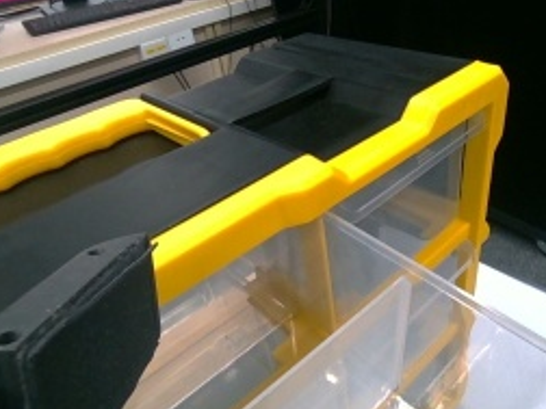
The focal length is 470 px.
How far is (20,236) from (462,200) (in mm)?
233

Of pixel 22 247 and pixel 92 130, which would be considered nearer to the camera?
pixel 22 247

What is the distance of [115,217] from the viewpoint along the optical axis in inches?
6.67

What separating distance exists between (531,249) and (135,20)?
4.471ft

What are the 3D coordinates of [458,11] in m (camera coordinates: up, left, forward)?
(0.506, -0.487, 1.203)

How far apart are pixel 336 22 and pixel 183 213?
140.9 cm

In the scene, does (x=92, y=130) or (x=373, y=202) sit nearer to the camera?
(x=373, y=202)

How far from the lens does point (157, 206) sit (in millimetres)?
171

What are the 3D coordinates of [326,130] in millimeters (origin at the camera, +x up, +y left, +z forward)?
(34, -25, 219)

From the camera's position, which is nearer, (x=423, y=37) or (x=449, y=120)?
(x=449, y=120)

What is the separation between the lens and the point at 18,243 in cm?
16.5

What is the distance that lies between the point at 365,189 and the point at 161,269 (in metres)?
0.092

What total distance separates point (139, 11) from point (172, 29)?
0.154 m

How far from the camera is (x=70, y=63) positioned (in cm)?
120.2

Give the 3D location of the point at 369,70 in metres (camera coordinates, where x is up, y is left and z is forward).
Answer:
(0.073, -0.053, 0.256)

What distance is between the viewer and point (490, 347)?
146 millimetres

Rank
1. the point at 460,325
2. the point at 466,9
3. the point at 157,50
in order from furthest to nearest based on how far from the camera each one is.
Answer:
1. the point at 157,50
2. the point at 466,9
3. the point at 460,325

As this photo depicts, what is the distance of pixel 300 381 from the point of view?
14.1 centimetres

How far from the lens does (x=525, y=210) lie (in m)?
1.378

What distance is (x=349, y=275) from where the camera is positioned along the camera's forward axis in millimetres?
192

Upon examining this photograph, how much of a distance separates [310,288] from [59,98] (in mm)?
921

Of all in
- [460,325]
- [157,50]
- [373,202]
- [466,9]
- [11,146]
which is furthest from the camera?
[157,50]

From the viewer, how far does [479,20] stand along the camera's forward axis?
3.839 feet
